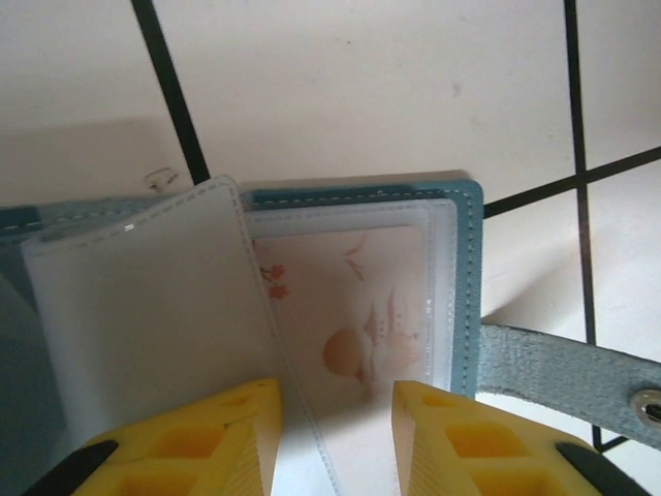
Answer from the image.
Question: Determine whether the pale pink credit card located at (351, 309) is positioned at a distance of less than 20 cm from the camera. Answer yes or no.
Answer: Yes.

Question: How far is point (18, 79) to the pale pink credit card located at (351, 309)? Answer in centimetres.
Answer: Roughly 8.1 cm.

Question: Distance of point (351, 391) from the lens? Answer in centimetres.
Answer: Roughly 10.1 cm.

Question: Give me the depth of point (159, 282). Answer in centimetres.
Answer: Roughly 8.3 cm.

